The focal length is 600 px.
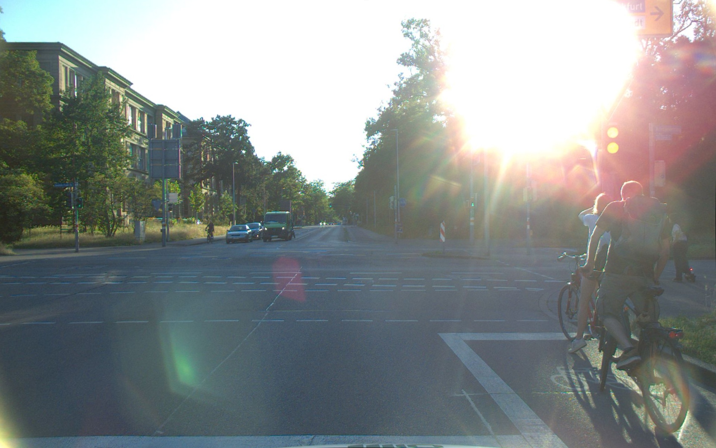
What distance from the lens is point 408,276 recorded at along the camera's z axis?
54.1 ft

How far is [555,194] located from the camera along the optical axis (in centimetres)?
4454

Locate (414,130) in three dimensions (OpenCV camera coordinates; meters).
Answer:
(4.35, -7.35, 51.46)

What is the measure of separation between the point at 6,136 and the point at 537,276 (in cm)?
4406

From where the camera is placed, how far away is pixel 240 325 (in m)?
8.91

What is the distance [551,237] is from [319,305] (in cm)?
3444

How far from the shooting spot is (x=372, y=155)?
2122 inches

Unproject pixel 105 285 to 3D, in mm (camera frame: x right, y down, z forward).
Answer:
(-6621, 1576, 15441)

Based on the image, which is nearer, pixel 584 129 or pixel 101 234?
pixel 101 234

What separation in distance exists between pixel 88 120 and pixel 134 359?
4199 centimetres

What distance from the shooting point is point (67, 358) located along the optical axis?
22.8 feet

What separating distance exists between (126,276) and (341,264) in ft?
23.5

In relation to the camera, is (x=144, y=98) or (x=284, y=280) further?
(x=144, y=98)

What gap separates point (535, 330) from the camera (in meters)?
8.58

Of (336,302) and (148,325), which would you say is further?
(336,302)

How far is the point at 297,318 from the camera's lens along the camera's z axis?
30.9 ft

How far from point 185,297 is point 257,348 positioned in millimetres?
5602

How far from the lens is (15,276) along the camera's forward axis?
18451 mm

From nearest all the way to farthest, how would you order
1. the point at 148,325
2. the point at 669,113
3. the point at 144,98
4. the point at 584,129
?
the point at 148,325 < the point at 669,113 < the point at 584,129 < the point at 144,98

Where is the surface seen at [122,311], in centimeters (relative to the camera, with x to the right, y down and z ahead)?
(-420, 151, 1049)

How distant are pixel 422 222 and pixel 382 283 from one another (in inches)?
1312

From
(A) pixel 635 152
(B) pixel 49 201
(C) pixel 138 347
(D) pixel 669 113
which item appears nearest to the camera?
(C) pixel 138 347

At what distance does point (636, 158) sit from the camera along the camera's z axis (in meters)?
40.0
